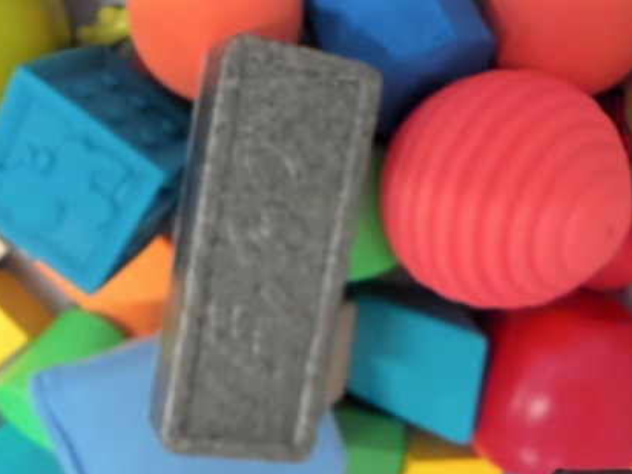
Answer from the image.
Q: Which of these two is further from the camera: pixel (560, 163), pixel (382, 238)? Tell me briefly.
A: My answer is pixel (382, 238).
Q: Quick one: depth of pixel (310, 154)? Report lengths in millimetres. Tell me briefly.
A: About 239 mm.
Q: If I'm looking through this camera, how far away is pixel (609, 131)? Report lengths in millimetres. Tell me briefly.
A: 256 mm.
Q: From this vantage point, how far off is pixel (483, 51)? Report lengths in millimetres. Tell me briefly.
A: I'd estimate 271 mm.
Q: Checking: how far is pixel (181, 20) from my camera right now? Report lengths in millimetres. Tell me briefly.
A: Pixel (181, 20) sits about 250 mm away.
Q: Work out how far pixel (448, 204) is from the camera's viewpoint. Report lengths in millimetres. Tell me briefly.
A: I'd estimate 247 mm.
